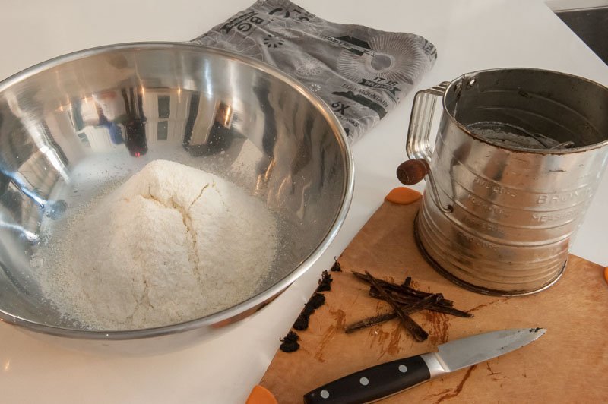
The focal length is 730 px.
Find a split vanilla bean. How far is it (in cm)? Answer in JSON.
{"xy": [403, 304], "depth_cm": 48.6}
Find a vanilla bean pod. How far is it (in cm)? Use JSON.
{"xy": [414, 300], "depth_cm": 48.8}
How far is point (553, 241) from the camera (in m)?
0.473
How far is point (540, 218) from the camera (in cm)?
45.6
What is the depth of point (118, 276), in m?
0.459
